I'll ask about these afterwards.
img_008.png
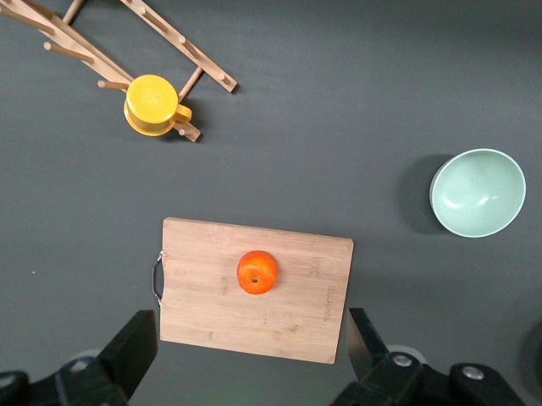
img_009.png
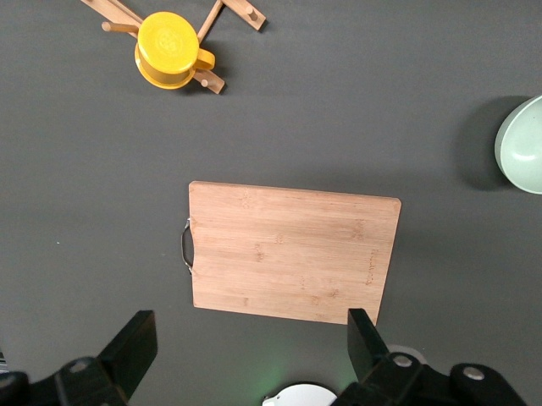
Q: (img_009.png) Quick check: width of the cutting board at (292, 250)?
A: 325mm
